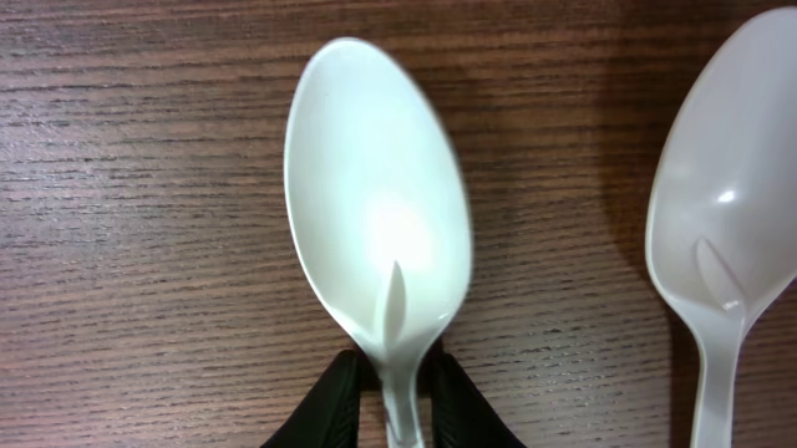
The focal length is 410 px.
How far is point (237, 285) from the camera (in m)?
0.093
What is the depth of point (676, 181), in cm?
8.2
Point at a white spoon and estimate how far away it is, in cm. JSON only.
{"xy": [375, 192], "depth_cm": 8.4}
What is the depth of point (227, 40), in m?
0.083
